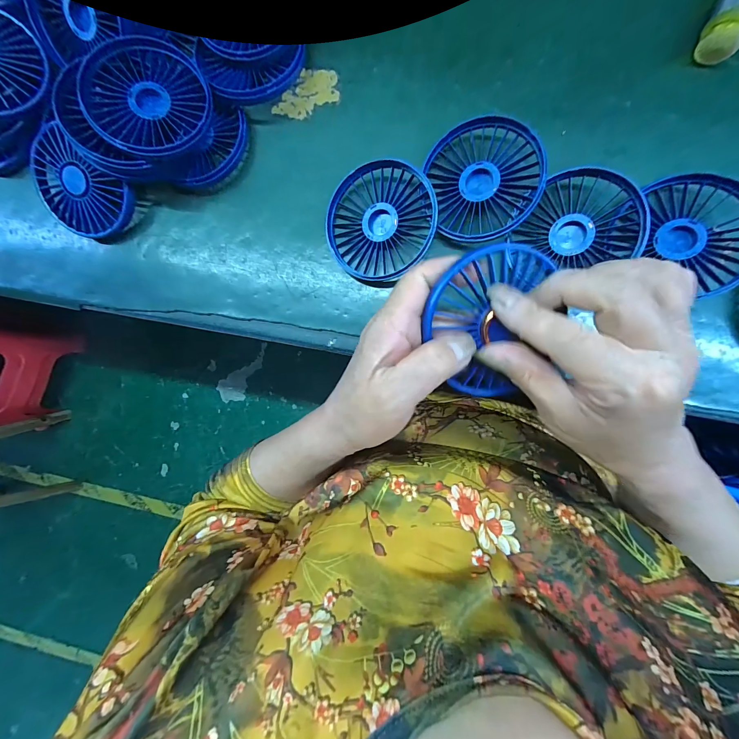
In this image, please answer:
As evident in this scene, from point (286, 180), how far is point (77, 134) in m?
0.149

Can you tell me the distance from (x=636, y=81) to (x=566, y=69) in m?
0.049

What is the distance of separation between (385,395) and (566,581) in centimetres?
15.0

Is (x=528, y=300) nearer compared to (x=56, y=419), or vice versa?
(x=528, y=300)

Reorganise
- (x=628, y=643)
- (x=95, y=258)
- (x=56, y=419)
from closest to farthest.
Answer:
(x=628, y=643)
(x=95, y=258)
(x=56, y=419)

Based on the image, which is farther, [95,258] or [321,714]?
[95,258]

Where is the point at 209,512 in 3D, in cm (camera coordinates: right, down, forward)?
(-12.7, 11.3, 25.8)

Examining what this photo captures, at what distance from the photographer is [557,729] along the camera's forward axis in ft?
0.446

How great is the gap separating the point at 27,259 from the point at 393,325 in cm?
38.5

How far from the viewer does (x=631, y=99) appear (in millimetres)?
237

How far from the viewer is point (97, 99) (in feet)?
0.790

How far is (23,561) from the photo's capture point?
40.73 inches

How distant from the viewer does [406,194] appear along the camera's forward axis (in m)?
0.256

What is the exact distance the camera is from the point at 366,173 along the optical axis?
0.846 feet

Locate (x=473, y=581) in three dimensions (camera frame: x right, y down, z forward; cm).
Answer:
(5.6, 11.5, 17.6)

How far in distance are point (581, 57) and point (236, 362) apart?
3.312ft

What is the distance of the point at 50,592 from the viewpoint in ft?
3.402

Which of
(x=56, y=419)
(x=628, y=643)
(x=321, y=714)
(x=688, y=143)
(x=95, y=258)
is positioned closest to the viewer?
(x=321, y=714)

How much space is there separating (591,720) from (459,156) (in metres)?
0.333

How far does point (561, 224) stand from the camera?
239 millimetres

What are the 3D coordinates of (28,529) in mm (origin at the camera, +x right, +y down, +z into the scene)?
(-1088, 510, 1039)

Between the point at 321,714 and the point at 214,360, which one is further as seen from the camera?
the point at 214,360

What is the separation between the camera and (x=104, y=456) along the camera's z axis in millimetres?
1045
